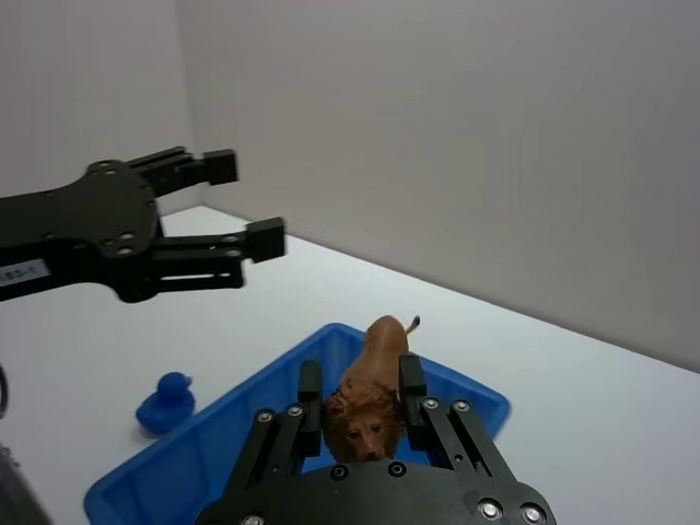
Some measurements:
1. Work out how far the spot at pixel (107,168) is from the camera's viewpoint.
Depth: 21.7 cm.
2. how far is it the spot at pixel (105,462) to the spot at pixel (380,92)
That's roughly 52.7 cm.
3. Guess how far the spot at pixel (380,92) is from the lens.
Estimated at 59.0 cm.
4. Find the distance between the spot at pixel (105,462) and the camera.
Roughly 36.5 cm from the viewpoint.
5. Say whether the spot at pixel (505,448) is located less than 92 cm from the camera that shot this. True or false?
true
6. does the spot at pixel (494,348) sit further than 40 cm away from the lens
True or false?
true
